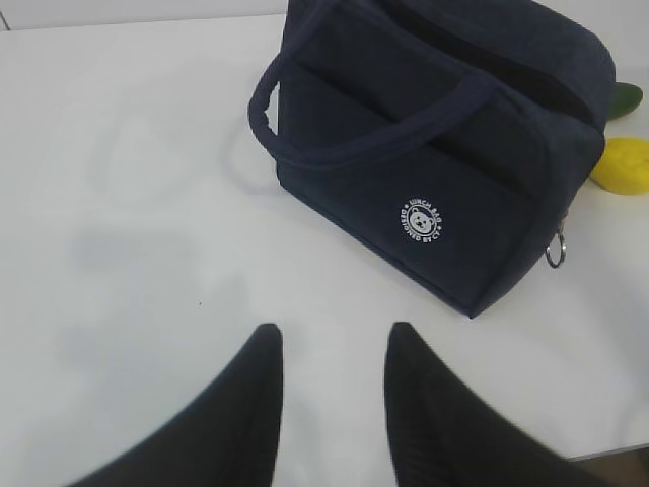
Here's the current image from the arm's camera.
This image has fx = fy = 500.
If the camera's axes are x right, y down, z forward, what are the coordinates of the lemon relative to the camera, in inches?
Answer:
(11.6, -2.1, 19.6)
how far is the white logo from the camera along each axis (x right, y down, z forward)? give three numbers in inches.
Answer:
(2.9, -0.2, 15.2)
